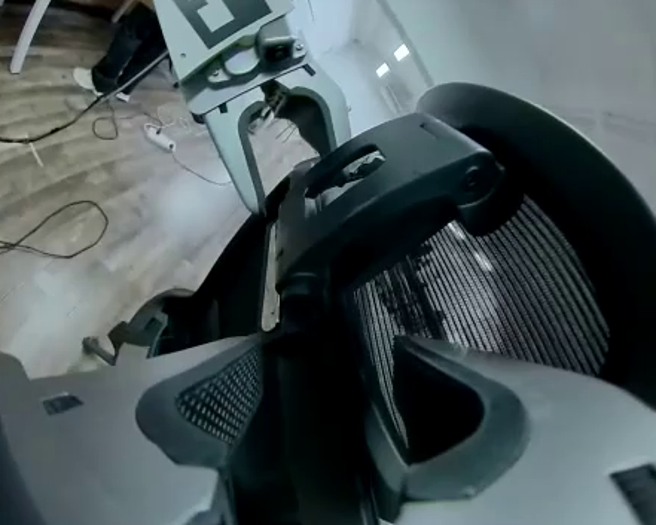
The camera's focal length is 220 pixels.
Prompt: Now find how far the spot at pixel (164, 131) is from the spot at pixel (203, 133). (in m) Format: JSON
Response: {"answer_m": 0.59}

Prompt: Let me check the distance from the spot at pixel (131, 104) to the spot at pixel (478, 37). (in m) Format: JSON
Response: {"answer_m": 4.01}

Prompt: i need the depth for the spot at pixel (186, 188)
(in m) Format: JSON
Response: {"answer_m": 1.66}

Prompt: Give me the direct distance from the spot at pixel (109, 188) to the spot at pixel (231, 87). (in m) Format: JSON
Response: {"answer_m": 1.63}

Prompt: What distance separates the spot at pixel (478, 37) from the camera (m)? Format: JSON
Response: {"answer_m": 1.69}

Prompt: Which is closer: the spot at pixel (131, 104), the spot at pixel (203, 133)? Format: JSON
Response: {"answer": "spot at pixel (131, 104)"}

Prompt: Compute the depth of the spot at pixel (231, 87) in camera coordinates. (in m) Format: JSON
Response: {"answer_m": 0.13}

